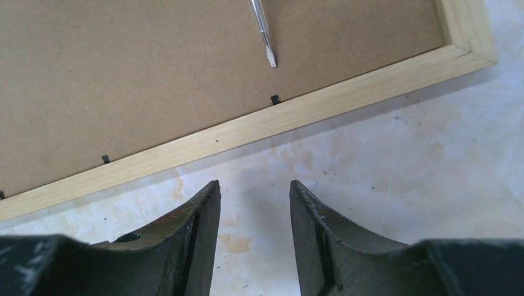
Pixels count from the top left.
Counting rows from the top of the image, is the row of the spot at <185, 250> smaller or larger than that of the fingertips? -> The row number is larger for the spot at <185, 250>.
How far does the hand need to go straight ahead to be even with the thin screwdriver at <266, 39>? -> Something like 5.9 cm.
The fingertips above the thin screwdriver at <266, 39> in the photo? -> No.
